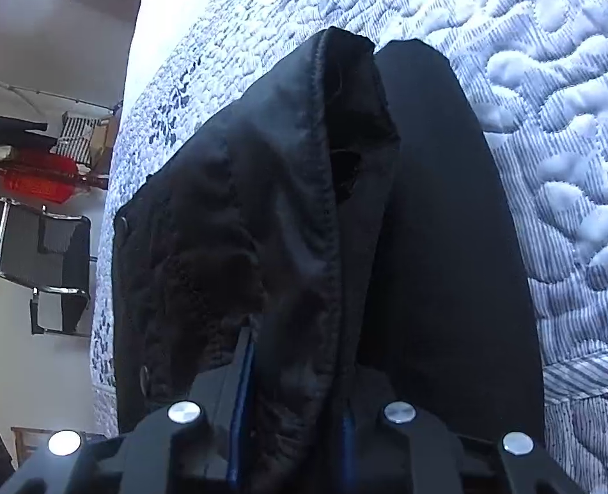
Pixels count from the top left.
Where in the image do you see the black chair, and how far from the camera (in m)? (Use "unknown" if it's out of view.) (41, 266), 1.80 m
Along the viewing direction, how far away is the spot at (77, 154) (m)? Depth: 2.27 m.
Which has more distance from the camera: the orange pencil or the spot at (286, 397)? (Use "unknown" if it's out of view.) unknown
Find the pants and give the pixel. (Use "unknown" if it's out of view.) (309, 222)
